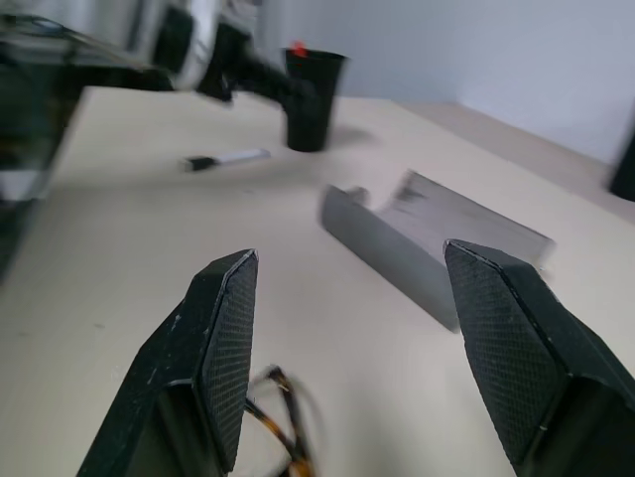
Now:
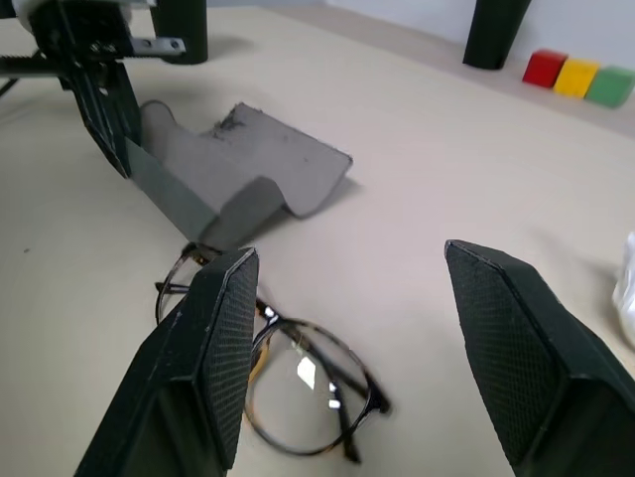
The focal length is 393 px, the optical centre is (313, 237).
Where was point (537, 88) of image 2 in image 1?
out of view
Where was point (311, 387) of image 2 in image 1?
out of view
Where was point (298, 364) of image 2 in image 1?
out of view
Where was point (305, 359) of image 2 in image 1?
out of view
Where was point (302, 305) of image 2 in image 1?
out of view
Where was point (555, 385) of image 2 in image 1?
on the gripper
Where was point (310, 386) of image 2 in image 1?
out of view
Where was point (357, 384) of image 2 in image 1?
out of view
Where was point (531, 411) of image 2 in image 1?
on the gripper
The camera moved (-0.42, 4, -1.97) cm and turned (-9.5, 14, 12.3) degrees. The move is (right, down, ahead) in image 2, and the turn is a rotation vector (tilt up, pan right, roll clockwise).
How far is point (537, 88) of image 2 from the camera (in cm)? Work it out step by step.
Match in image 1: out of view, so can't triangulate
Depth ≈ 53.1 cm
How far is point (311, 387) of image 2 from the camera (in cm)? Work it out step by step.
Match in image 1: out of view, so can't triangulate
Depth ≈ 16.9 cm
